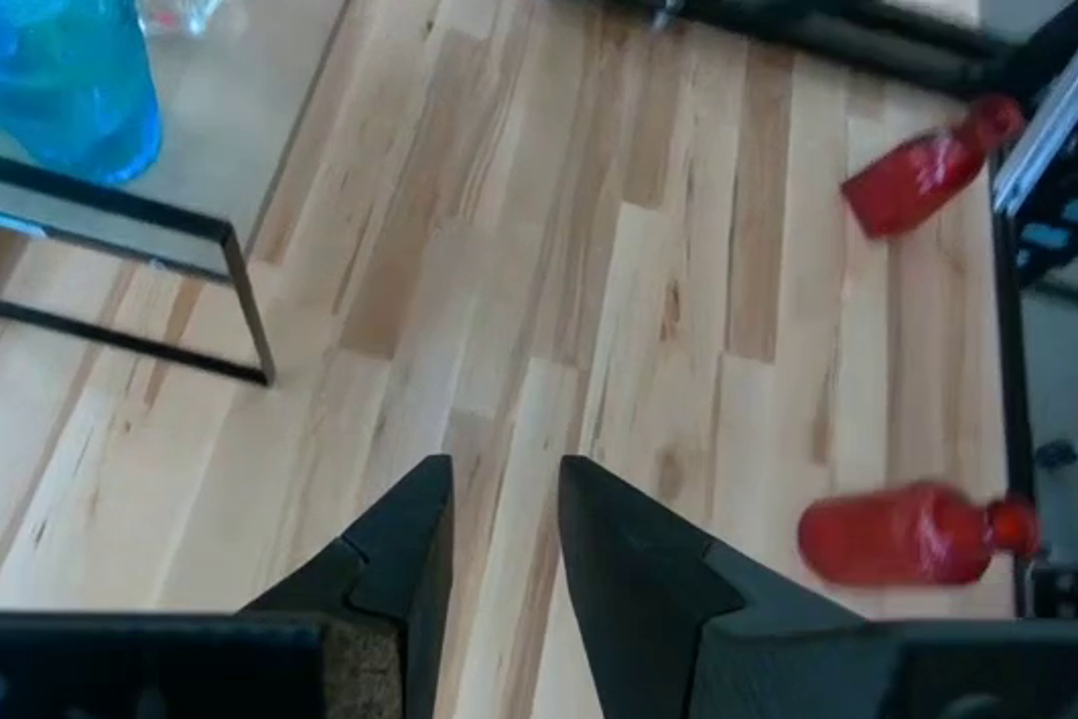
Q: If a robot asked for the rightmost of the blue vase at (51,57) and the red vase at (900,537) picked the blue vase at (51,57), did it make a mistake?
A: Yes
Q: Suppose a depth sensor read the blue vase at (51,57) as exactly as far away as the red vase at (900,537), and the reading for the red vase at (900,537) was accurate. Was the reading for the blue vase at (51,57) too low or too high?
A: Too high
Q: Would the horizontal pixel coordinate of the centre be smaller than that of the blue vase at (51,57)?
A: No
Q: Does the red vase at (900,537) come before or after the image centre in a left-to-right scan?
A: After
